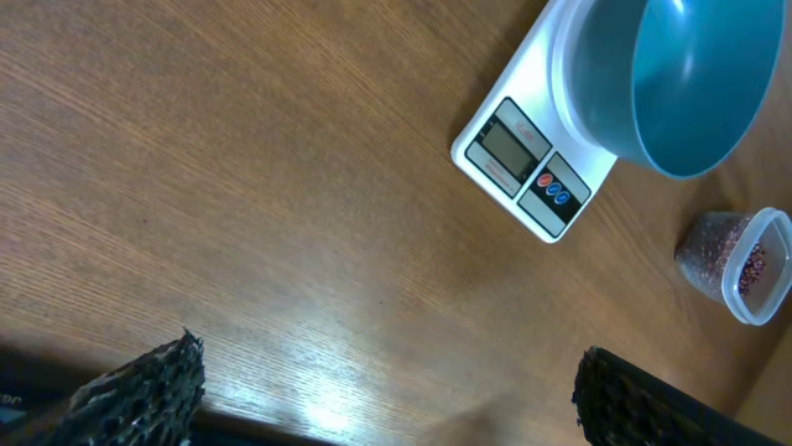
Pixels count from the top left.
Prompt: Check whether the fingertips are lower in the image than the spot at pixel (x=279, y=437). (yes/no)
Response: No.

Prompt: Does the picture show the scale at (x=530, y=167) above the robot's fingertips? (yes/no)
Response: Yes.

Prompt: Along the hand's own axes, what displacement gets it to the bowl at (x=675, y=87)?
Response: Using the gripper's own axes, the move from the fingertips to the bowl at (x=675, y=87) is 24.1 centimeters right, 2.7 centimeters up and 29.1 centimeters forward.

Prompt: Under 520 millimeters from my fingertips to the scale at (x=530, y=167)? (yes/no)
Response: Yes

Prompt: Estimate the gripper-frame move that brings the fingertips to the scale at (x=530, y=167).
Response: It's 11.1 centimeters right, 3.4 centimeters down and 25.1 centimeters forward.

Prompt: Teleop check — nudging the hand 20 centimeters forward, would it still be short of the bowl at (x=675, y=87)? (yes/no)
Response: Yes

